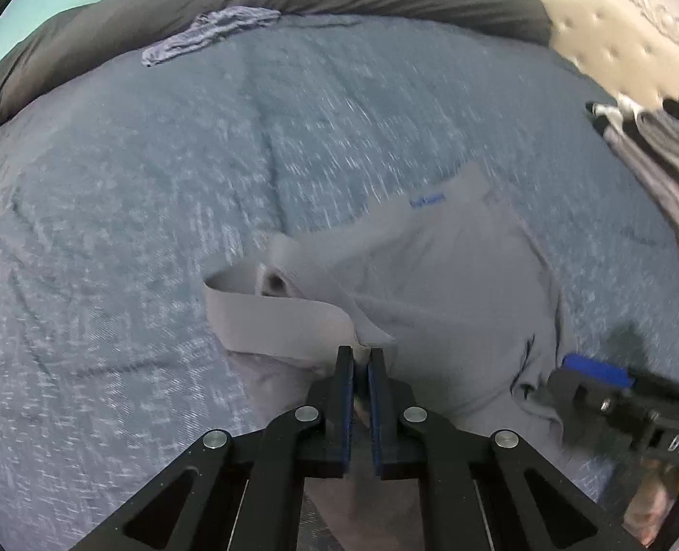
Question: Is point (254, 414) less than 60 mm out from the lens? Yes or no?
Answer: no

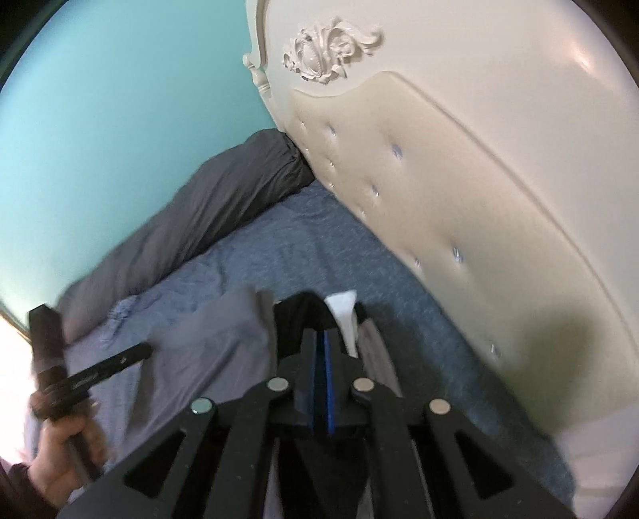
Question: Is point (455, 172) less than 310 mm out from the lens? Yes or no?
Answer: yes

